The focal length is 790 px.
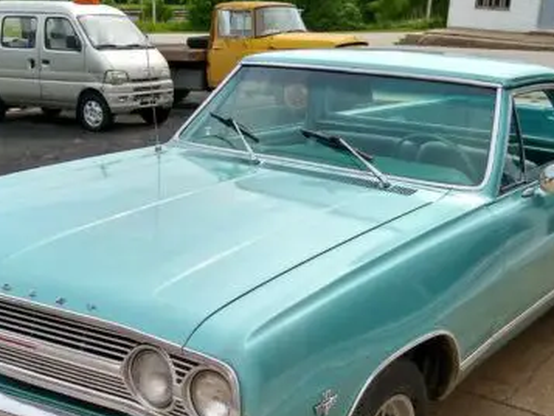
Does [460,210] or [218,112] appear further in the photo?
[218,112]

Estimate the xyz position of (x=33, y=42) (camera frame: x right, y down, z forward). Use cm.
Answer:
(-387, -261, 1271)

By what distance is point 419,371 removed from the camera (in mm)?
2841

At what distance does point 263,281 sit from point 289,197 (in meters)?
0.90

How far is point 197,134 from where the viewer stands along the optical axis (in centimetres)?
416

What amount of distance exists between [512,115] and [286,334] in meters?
1.96

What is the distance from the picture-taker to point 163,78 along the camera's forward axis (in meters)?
13.0

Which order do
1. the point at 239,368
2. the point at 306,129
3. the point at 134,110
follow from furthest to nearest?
the point at 134,110 > the point at 306,129 > the point at 239,368

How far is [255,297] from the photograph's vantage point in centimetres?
226

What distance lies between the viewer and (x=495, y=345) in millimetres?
3339

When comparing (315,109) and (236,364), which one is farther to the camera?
(315,109)

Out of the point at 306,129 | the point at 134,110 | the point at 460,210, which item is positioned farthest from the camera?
the point at 134,110

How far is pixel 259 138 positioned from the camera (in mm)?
3901

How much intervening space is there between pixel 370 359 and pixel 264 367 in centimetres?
49

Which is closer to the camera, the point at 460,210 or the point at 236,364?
the point at 236,364

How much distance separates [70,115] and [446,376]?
12.3 m

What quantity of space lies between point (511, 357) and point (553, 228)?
1047mm

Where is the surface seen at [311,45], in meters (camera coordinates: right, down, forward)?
(0.58, -2.74, 13.63)

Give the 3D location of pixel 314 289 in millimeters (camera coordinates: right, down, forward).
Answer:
(111, 244, 2339)

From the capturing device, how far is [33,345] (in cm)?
241

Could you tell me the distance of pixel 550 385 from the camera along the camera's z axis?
4.05m

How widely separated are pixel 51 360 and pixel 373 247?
111 centimetres

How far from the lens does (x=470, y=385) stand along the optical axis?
13.2 feet
